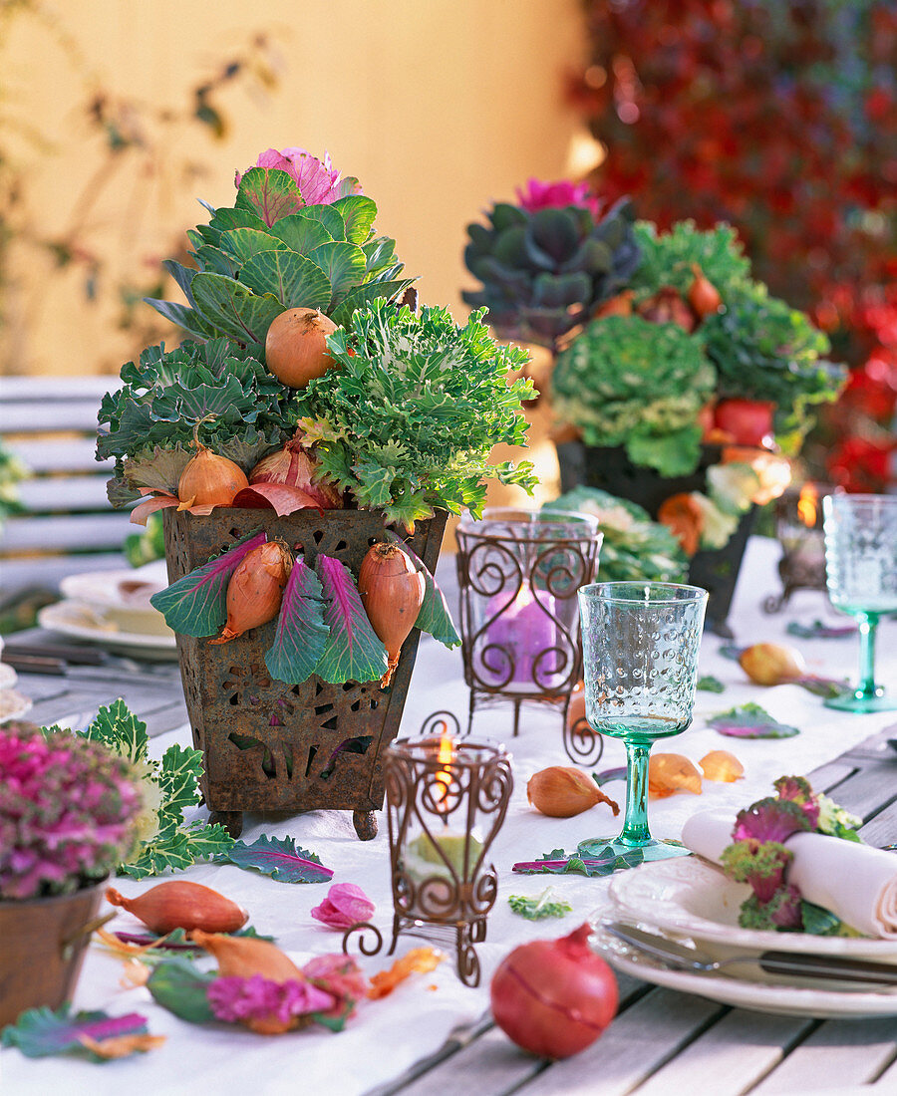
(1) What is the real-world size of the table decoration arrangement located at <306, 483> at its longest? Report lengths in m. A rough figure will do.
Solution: 0.4 m
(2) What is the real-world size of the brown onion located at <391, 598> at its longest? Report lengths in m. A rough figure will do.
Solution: 0.1 m
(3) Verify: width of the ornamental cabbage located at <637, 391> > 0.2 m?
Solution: nope
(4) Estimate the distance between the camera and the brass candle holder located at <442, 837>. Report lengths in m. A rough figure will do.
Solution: 1.0 m
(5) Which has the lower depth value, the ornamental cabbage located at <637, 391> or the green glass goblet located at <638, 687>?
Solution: the green glass goblet
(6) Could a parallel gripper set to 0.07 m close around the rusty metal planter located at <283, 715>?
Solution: nope
